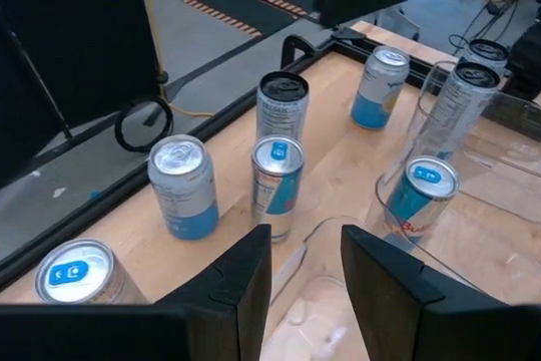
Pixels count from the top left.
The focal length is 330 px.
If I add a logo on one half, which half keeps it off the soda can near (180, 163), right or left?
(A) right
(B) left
A
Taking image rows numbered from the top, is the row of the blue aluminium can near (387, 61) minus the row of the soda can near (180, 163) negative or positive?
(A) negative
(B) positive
A
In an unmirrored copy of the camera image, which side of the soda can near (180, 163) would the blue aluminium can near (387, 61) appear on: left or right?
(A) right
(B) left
A
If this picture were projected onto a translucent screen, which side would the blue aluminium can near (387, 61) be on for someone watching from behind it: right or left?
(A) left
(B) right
A
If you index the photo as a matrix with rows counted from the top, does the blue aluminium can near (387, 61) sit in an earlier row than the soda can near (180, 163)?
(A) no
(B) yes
B
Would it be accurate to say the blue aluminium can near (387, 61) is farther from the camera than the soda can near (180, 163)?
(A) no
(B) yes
B
